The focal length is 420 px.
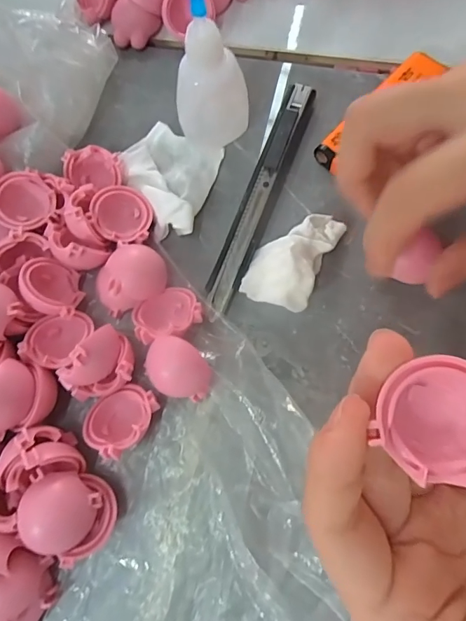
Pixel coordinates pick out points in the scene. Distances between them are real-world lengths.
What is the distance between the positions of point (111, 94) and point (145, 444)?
0.637 ft

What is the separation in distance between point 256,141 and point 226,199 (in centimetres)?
3.9

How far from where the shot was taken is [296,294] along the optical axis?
187mm

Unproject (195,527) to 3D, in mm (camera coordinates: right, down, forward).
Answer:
(-16, 90, 183)

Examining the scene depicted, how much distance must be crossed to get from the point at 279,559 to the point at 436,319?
12.2 cm

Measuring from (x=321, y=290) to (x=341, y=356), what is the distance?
32 millimetres

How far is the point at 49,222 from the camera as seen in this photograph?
20.1 centimetres

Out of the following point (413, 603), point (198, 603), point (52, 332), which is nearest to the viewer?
point (413, 603)

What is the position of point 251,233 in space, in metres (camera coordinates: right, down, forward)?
(0.009, -0.039, 0.205)

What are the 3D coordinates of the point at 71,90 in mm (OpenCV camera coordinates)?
(-86, -117, 212)

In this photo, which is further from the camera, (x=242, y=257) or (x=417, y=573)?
(x=242, y=257)

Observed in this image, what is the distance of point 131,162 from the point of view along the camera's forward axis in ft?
0.695

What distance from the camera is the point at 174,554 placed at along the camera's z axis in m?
0.180

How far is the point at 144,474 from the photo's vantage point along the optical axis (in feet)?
0.621

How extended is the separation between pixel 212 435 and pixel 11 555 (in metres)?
0.088

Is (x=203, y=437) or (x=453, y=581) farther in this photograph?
(x=203, y=437)

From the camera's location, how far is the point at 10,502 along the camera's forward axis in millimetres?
174

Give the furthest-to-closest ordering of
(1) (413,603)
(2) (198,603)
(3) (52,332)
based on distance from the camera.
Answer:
(3) (52,332) > (2) (198,603) > (1) (413,603)

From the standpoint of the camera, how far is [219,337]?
0.195 m

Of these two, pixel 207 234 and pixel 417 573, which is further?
pixel 207 234

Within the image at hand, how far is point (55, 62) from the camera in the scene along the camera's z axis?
0.665ft

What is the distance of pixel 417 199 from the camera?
14.3cm

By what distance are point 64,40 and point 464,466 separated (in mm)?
244
